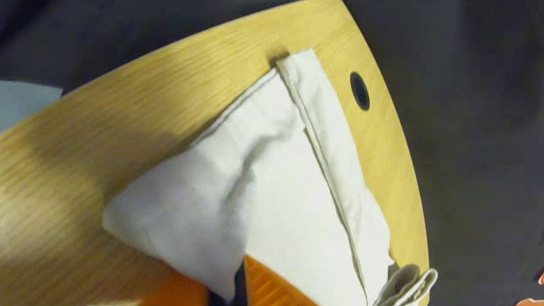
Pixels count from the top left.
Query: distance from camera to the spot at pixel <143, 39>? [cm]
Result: Approximately 38.4 centimetres
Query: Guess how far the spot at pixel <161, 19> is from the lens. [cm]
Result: Approximately 35.4 centimetres
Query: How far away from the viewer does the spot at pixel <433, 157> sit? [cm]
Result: Approximately 50.7 centimetres
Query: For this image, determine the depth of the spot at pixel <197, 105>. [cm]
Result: Approximately 15.3 centimetres
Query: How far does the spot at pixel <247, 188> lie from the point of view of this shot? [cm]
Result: Approximately 15.6 centimetres
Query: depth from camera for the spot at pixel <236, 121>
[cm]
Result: Approximately 17.1 centimetres
